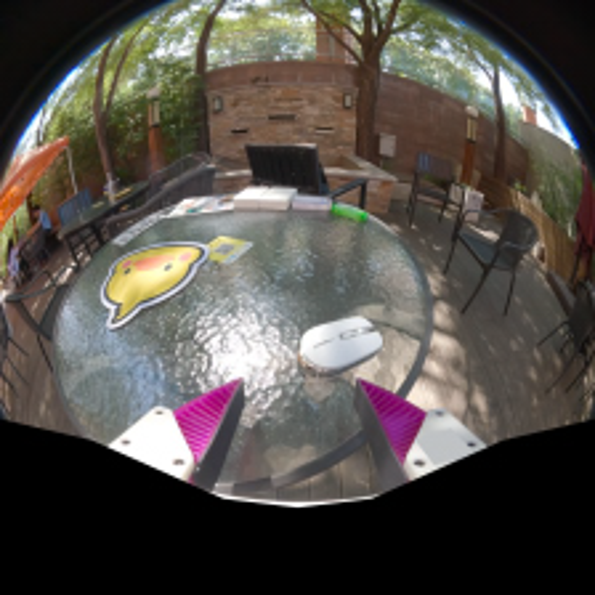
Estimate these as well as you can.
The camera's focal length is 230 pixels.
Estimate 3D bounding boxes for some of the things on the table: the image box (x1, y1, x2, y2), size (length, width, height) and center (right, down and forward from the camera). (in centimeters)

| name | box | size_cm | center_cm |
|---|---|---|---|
| white computer mouse | [300, 316, 382, 372] | [9.2, 5.4, 2.3] | [4.7, 5.5, 24.9] |

